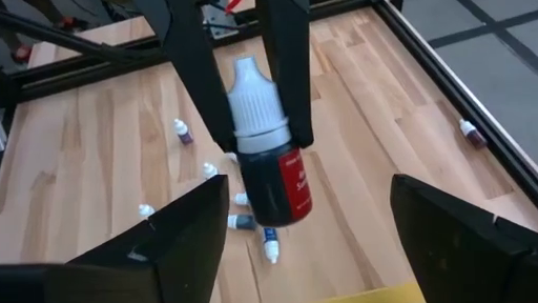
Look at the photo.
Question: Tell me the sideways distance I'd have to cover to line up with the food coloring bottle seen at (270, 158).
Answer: Close to 1.4 centimetres to the left.

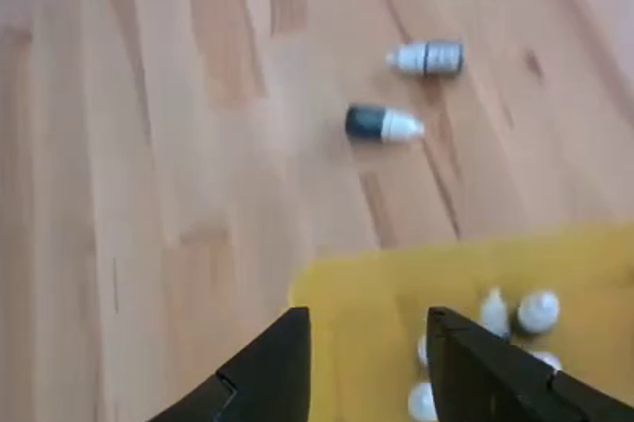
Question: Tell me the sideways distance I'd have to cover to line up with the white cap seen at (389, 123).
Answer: Close to 2.6 centimetres to the right.

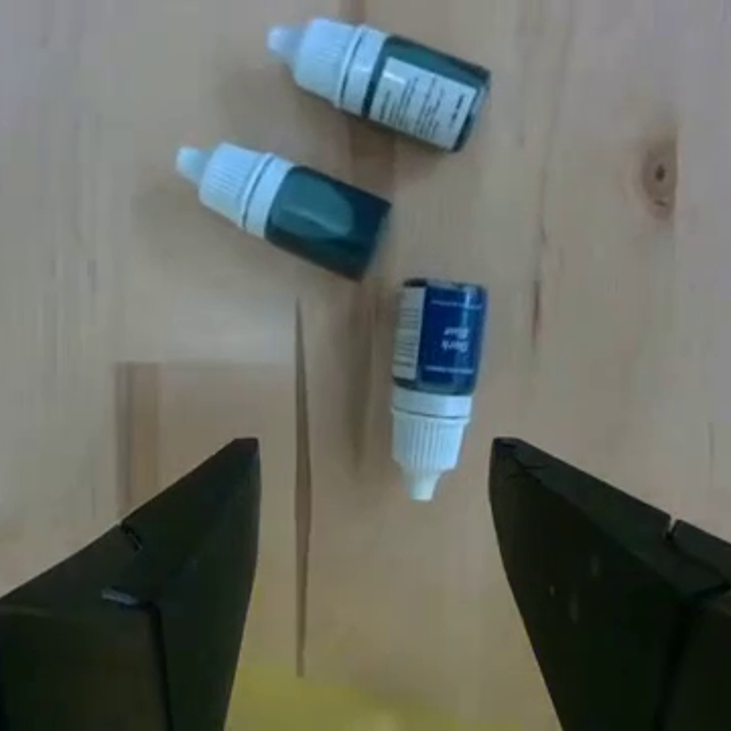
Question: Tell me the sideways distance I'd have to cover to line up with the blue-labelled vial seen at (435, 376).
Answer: Close to 1.2 centimetres to the right.

